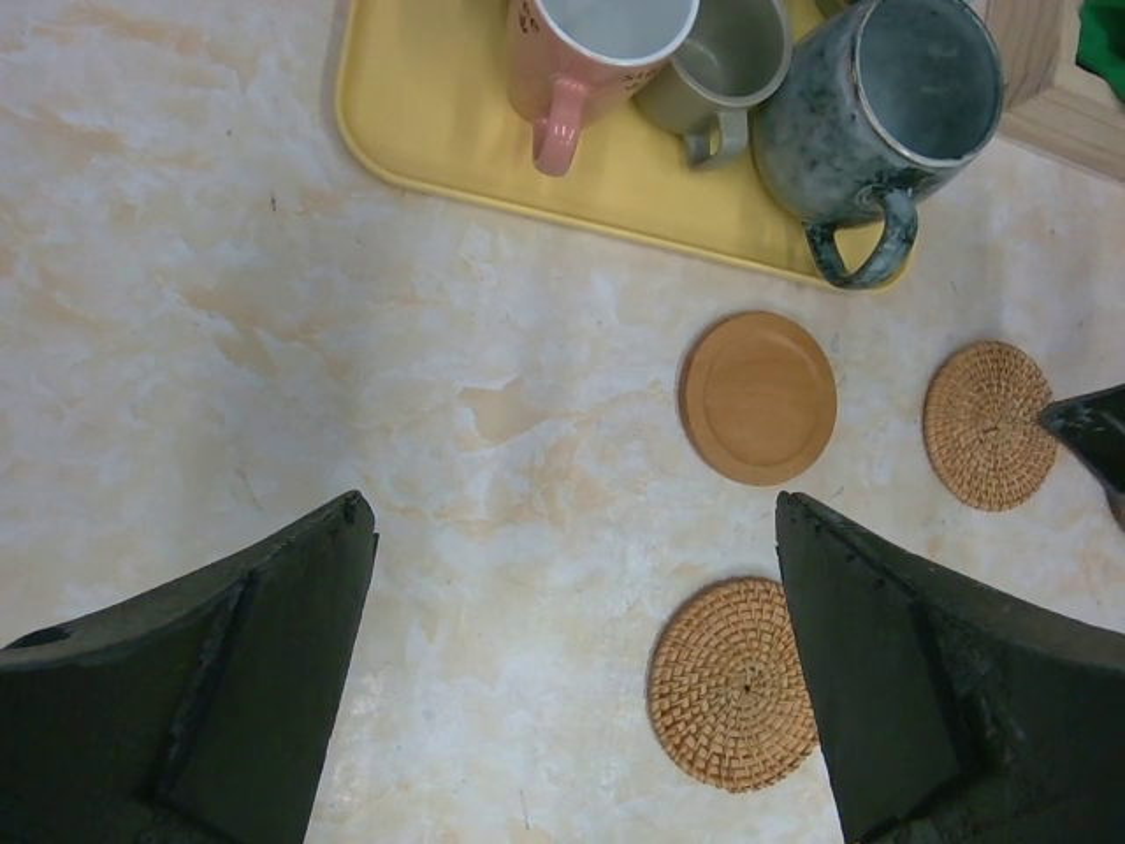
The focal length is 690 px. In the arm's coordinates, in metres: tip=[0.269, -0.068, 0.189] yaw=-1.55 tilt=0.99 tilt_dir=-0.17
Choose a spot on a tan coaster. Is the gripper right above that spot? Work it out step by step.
Tan coaster: at (760, 382)
Spot straight below the gripper: (476, 498)
Offset right in the picture ≈ 0.146 m
Offset up in the picture ≈ 0.058 m
Picture right, in the arm's axes = (cos(yaw), sin(yaw)) = (cos(-1.55), sin(-1.55)) = (0.021, -1.000)
Picture up, in the arm's axes = (-sin(yaw), cos(yaw)) = (1.000, 0.021)
Move = offset right * picture right + offset up * picture up = 0.146 * (0.021, -1.000) + 0.058 * (1.000, 0.021) = (0.061, -0.145) m
Goal = tip + move = (0.269, -0.068) + (0.061, -0.145) = (0.330, -0.213) m
Distance to move = sqrt(0.061^2 + (-0.145)^2) = 0.157 m
Lined up (within 0.02 m)? 0.157 >= 0.02, so no
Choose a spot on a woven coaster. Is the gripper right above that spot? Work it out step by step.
Woven coaster: at (728, 695)
Spot straight below the gripper: (476, 498)
Offset right in the picture ≈ 0.129 m
Offset up in the picture ≈ -0.101 m
Picture right, in the arm's axes = (cos(yaw), sin(yaw)) = (cos(-1.55), sin(-1.55)) = (0.021, -1.000)
Picture up, in the arm's axes = (-sin(yaw), cos(yaw)) = (1.000, 0.021)
Move = offset right * picture right + offset up * picture up = 0.129 * (0.021, -1.000) + (-0.101) * (1.000, 0.021) = (-0.098, -0.131) m
Goal = tip + move = (0.269, -0.068) + (-0.098, -0.131) = (0.171, -0.199) m
Distance to move = sqrt((-0.098)^2 + (-0.131)^2) = 0.164 m
Lined up (within 0.02 m)? 0.164 >= 0.02, so no
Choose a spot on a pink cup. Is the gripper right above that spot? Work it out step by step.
Pink cup: at (584, 53)
Spot straight below the gripper: (476, 498)
Offset right in the picture ≈ 0.025 m
Offset up in the picture ≈ 0.160 m
Picture right, in the arm's axes = (cos(yaw), sin(yaw)) = (cos(-1.55), sin(-1.55)) = (0.021, -1.000)
Picture up, in the arm's axes = (-sin(yaw), cos(yaw)) = (1.000, 0.021)
Move = offset right * picture right + offset up * picture up = 0.025 * (0.021, -1.000) + 0.160 * (1.000, 0.021) = (0.161, -0.022) m
Goal = tip + move = (0.269, -0.068) + (0.161, -0.022) = (0.430, -0.090) m
Distance to move = sqrt(0.161^2 + (-0.022)^2) = 0.162 m
Lined up (within 0.02 m)? 0.162 >= 0.02, so no
